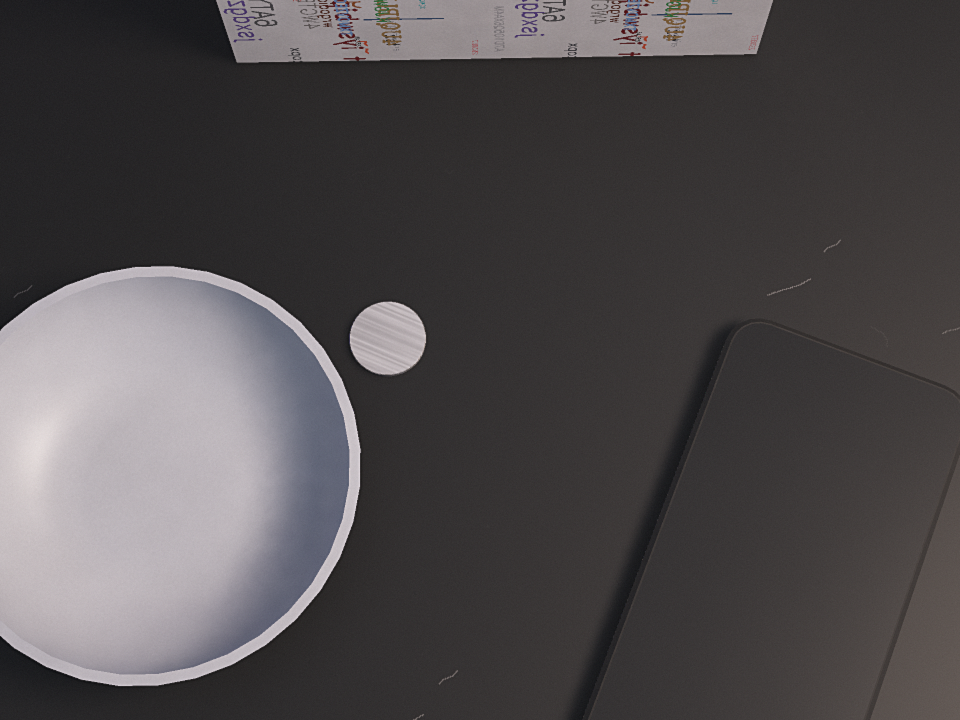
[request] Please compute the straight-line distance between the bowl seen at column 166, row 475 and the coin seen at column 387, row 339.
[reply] around 3.0 inches
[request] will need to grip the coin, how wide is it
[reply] around 0.9 inches
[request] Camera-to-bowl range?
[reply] around 20.8 inches
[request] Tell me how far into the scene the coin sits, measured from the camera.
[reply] around 21.3 inches
